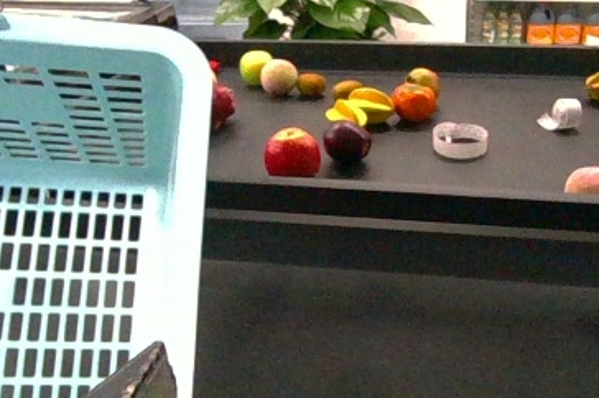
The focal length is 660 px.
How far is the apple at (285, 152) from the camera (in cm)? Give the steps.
True size ≈ 8.9 cm
Edges: (265, 152), (320, 152)
Size in the image = 320 − 265 = 55 px
Distance from the camera = focal length × true size ÷ size in the image = 660 × 8.9 ÷ 55 = 106.8 cm
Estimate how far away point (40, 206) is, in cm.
49.4
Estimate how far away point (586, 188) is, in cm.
97.8
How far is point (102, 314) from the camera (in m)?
0.49
